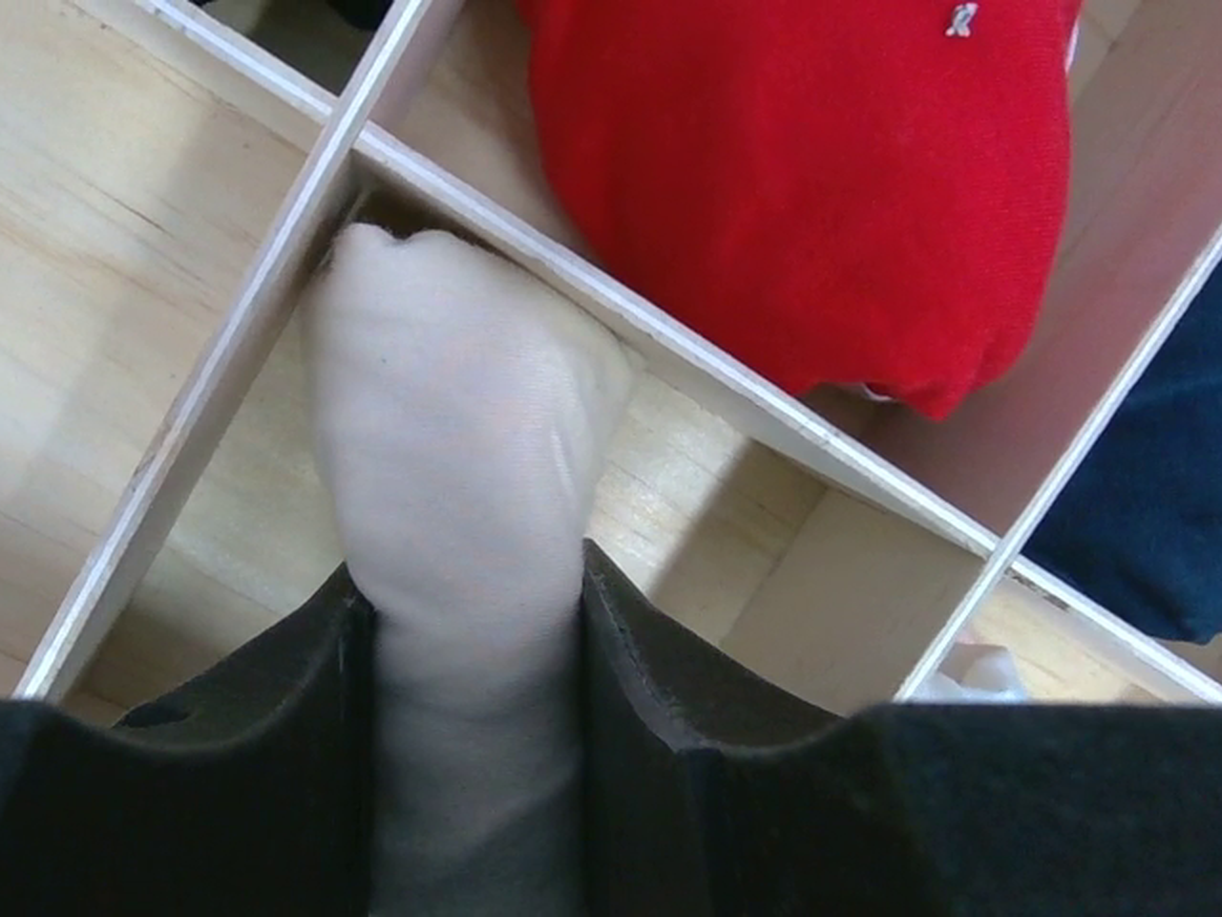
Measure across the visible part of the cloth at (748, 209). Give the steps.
True size ~ 6.7 cm
Edges: (564, 209), (1064, 209)
Size in the image = 1064 - 564 = 500 px
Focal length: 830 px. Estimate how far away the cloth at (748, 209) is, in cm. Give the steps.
Distance = focal length * true size / size in the image = 830 * 6.7 / 500 = 11.1 cm
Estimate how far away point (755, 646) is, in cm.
16.0
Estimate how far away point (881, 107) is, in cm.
10.1
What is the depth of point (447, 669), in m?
0.115
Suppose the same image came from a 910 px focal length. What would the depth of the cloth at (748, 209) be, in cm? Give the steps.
Distance = focal length * true size / size in the image = 910 * 6.7 / 500 = 12.2 cm
